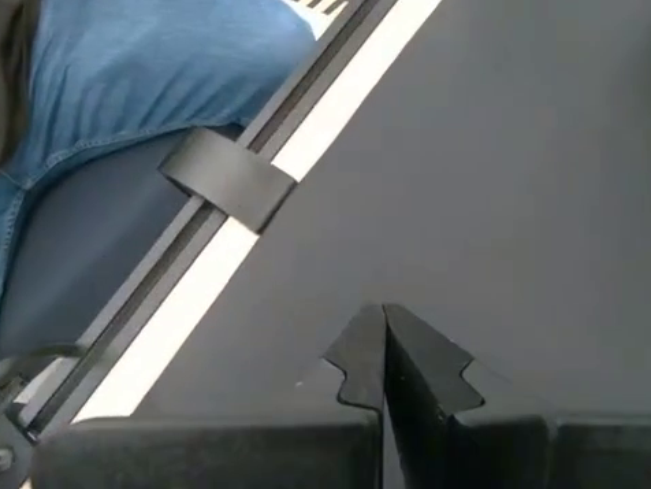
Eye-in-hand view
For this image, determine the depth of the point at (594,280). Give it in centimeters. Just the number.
15.0
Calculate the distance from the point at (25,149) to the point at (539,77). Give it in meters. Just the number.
0.548
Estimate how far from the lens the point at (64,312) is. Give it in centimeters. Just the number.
48.5
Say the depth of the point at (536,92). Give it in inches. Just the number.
6.5
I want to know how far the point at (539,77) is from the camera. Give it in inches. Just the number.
6.5
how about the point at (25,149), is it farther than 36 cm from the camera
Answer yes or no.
yes
